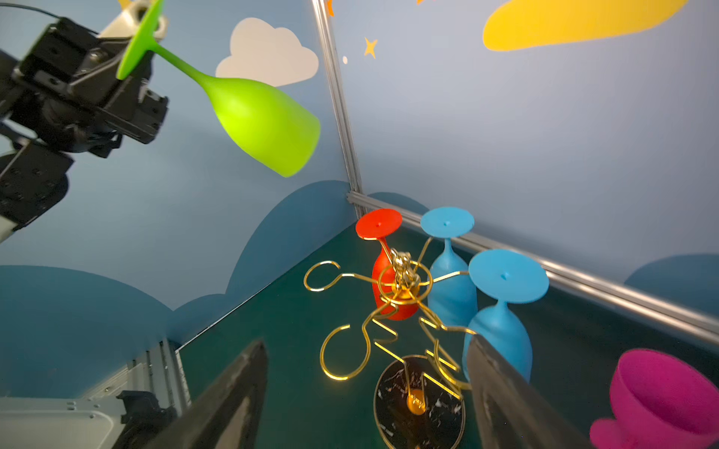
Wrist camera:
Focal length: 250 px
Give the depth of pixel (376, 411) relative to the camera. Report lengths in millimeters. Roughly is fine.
443 millimeters
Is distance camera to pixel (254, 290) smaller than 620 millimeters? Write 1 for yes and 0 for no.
0
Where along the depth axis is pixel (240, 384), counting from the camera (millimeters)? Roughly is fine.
76 millimeters
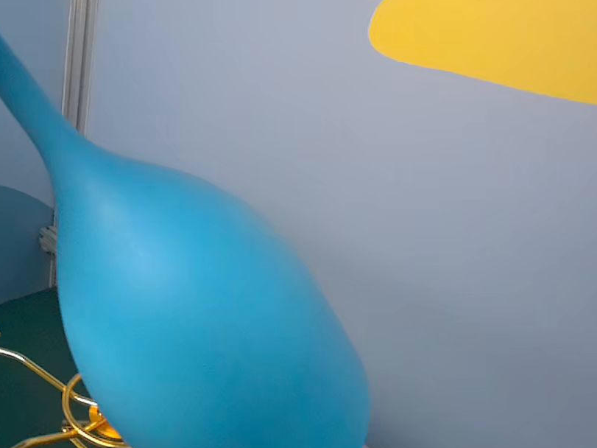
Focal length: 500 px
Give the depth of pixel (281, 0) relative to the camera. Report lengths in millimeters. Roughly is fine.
625 millimeters
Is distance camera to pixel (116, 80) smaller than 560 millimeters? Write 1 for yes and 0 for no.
0
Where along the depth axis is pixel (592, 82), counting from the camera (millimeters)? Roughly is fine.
516 millimeters
